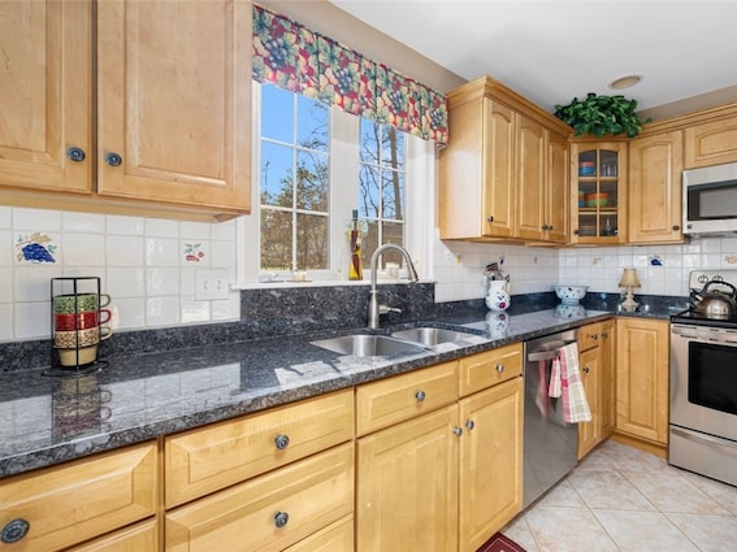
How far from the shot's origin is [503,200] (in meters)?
2.15

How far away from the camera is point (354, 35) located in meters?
1.85

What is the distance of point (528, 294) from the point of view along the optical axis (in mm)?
2906

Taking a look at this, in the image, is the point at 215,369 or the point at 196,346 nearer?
the point at 215,369

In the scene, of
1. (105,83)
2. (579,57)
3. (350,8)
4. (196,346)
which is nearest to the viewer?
(105,83)

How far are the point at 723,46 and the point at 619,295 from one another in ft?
5.62

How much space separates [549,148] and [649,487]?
7.01ft

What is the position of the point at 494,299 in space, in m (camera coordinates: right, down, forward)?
(0.82, 0.15, 2.38)

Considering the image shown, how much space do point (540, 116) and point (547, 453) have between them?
2.03 meters

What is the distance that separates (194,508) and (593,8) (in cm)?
242

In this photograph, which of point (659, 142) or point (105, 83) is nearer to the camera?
point (105, 83)

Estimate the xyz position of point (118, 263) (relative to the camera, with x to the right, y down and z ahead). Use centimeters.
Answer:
(-81, -4, 125)

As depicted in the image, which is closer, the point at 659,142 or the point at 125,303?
the point at 125,303

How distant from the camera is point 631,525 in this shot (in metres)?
1.73

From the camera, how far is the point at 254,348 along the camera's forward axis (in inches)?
54.4

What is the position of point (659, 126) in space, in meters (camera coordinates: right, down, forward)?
(2.05, -1.05, 2.53)

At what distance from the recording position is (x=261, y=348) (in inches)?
54.5

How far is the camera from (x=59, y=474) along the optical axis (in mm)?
662

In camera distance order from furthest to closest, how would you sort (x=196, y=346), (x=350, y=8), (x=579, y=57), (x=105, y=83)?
(x=579, y=57) → (x=350, y=8) → (x=196, y=346) → (x=105, y=83)

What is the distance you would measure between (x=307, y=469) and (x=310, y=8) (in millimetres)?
1851

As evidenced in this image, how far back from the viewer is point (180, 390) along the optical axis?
0.93 metres

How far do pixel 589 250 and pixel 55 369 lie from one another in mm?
3434

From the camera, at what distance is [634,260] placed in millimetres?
2856
